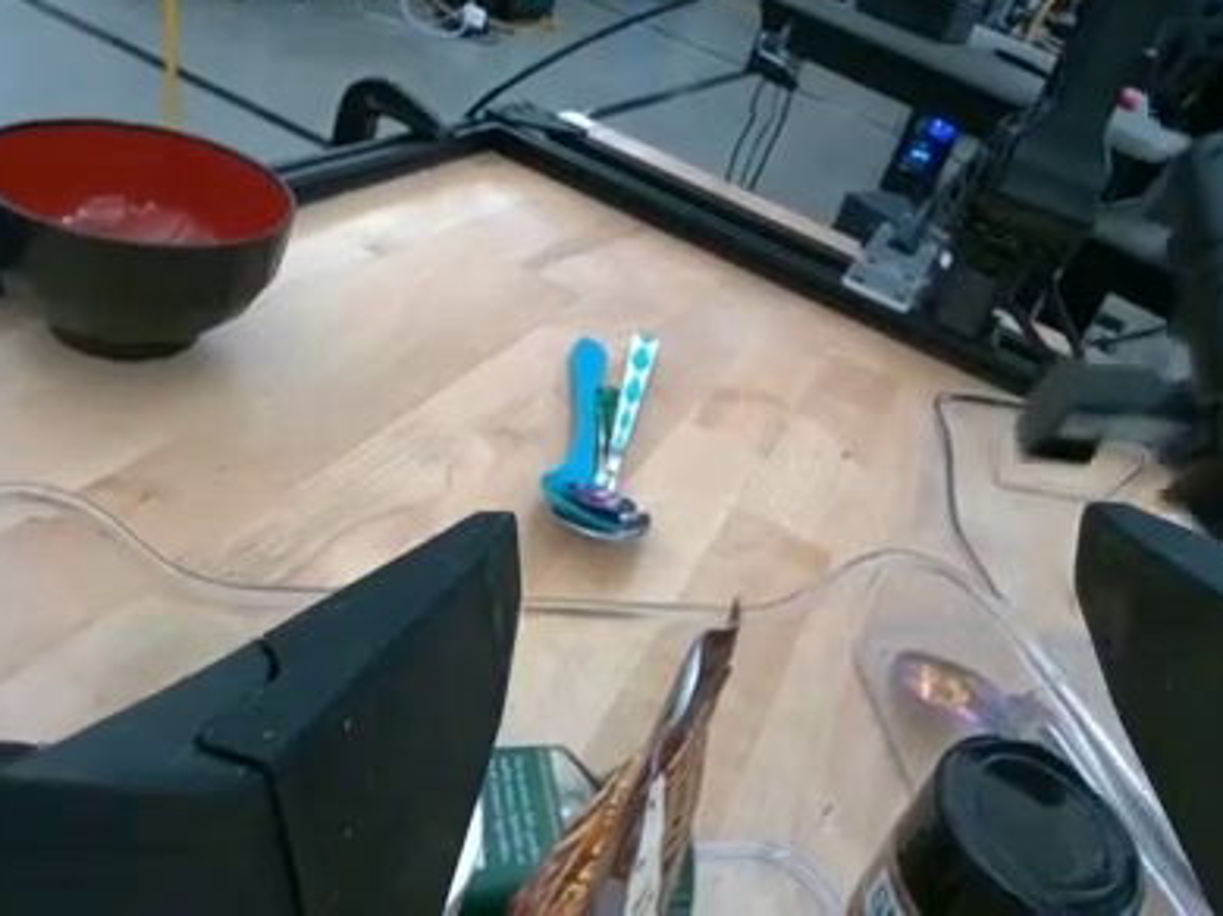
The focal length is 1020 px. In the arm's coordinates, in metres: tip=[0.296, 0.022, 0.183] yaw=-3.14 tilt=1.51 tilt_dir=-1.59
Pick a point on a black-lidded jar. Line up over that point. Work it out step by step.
Black-lidded jar: at (1008, 848)
Going straight down, the gripper lands: below the picture
Gap right in the picture ≈ 0.082 m
Gap up in the picture ≈ 0.048 m
Picture right, in the arm's axes = (cos(yaw), sin(yaw)) = (cos(-3.14), sin(-3.14)) = (-1.000, -0.002)
Picture up, in the arm's axes = (-sin(yaw), cos(yaw)) = (0.002, -1.000)
Move = gap right · picture right + gap up · picture up = 0.082 · (-1.000, -0.002) + 0.048 · (0.002, -1.000) = (-0.082, -0.048) m
Target = tip + move = (0.296, 0.022) + (-0.082, -0.048) = (0.214, -0.026) m
Distance to move = √((-0.082)² + (-0.048)²) = 0.095 m
Lined up already (within 0.02 m)? 0.095 ≥ 0.02, so no
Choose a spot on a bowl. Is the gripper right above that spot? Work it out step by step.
Bowl: at (142, 271)
Going straight down, the gripper lands: below the picture
Gap right in the picture ≈ -0.176 m
Gap up in the picture ≈ 0.246 m
Picture right, in the arm's axes = (cos(yaw), sin(yaw)) = (cos(-3.14), sin(-3.14)) = (-1.000, -0.002)
Picture up, in the arm's axes = (-sin(yaw), cos(yaw)) = (0.002, -1.000)
Move = gap right · picture right + gap up · picture up = -0.176 · (-1.000, -0.002) + 0.246 · (0.002, -1.000) = (0.176, -0.246) m
Target = tip + move = (0.296, 0.022) + (0.176, -0.246) = (0.472, -0.224) m
Distance to move = √(0.176² + (-0.246)²) = 0.302 m
Lined up (within 0.02 m)? 0.302 ≥ 0.02, so no
